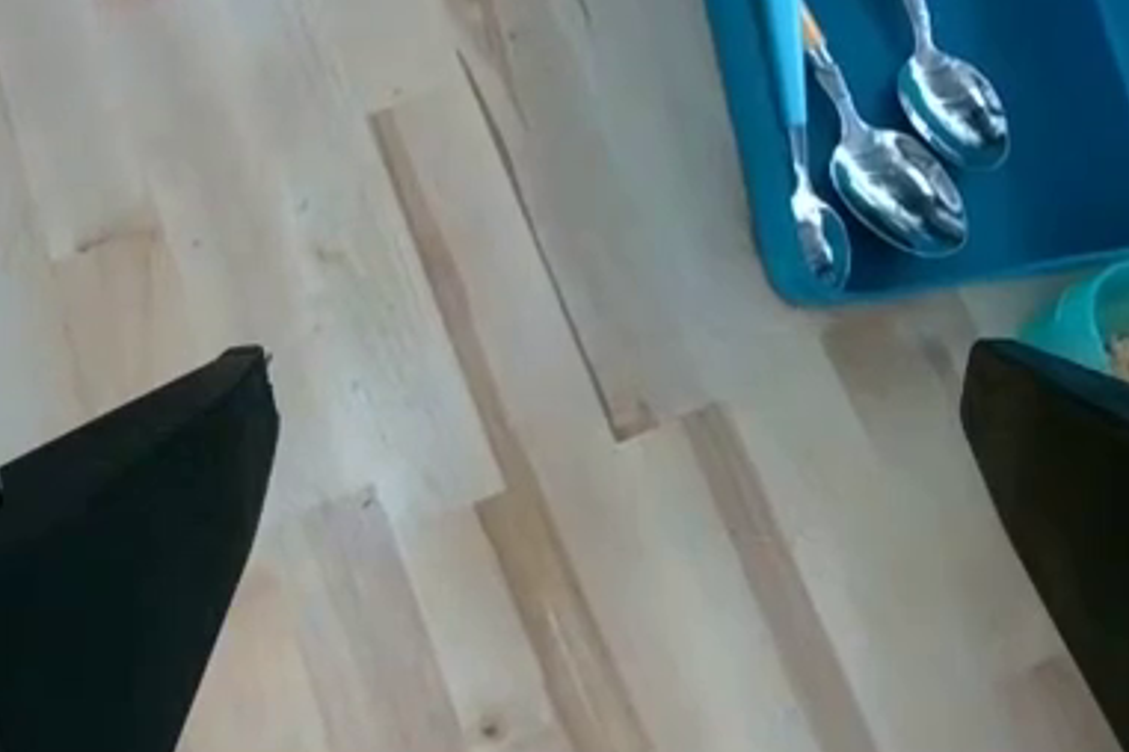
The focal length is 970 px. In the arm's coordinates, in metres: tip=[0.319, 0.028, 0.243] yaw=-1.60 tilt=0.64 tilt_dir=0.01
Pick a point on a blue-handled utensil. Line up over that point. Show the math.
Blue-handled utensil: pixel (952, 105)
Spot straight below the gripper: (602, 476)
Offset right in the picture ≈ 0.136 m
Offset up in the picture ≈ 0.140 m
Picture right, in the arm's axes = (cos(yaw), sin(yaw)) = (cos(-1.60), sin(-1.60)) = (-0.029, -1.000)
Picture up, in the arm's axes = (-sin(yaw), cos(yaw)) = (1.000, -0.029)
Move = offset right × picture right + offset up × picture up = 0.136 × (-0.029, -1.000) + 0.140 × (1.000, -0.029) = (0.136, -0.140) m
New position = tip + move = (0.319, 0.028) + (0.136, -0.140) = (0.455, -0.112) m
Distance to move = √(0.136² + (-0.140)²) = 0.195 m
Lined up already (within 0.02 m)? 0.195 ≥ 0.02, so no
